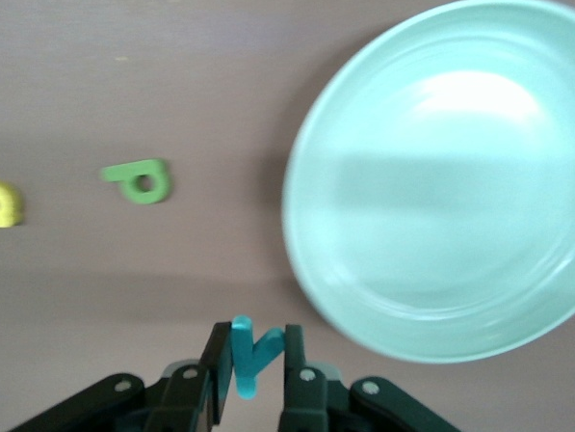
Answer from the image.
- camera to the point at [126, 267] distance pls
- 0.224 meters
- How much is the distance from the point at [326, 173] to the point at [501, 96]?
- 0.105 meters
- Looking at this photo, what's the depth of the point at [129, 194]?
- 0.204 meters
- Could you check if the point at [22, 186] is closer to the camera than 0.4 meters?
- yes
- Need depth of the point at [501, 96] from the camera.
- 0.203 meters
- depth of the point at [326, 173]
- 0.204 meters
